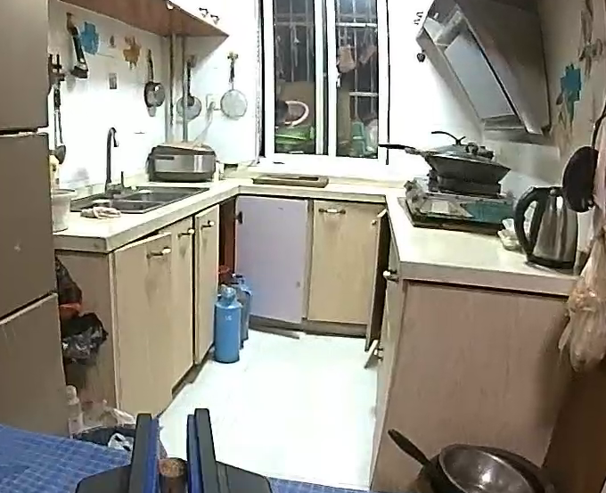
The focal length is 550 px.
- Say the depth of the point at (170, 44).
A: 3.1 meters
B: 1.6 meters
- A
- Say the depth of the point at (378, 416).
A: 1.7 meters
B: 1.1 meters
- A
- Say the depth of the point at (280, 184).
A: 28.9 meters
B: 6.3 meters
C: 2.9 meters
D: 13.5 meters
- C
